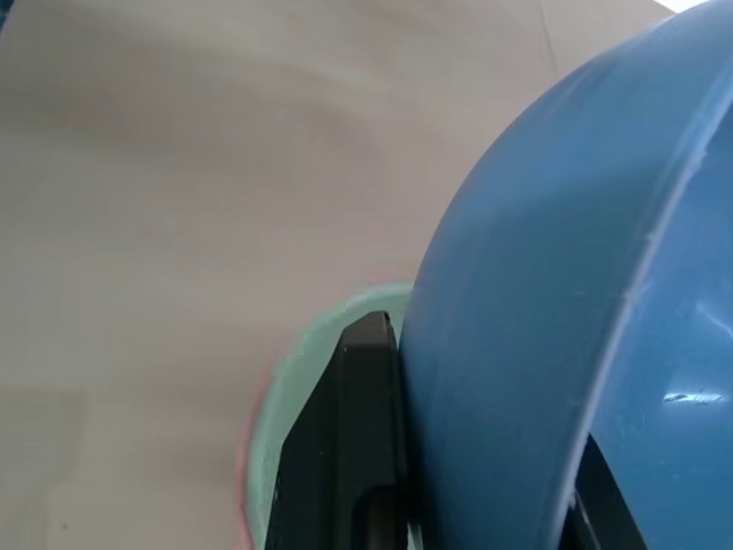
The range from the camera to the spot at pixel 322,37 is 33.8 cm.
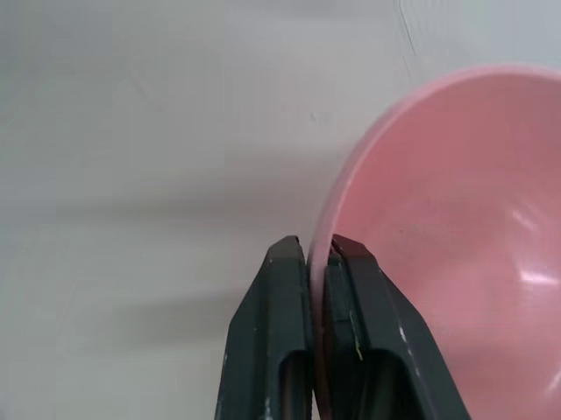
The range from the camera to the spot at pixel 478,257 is 13.3 cm.
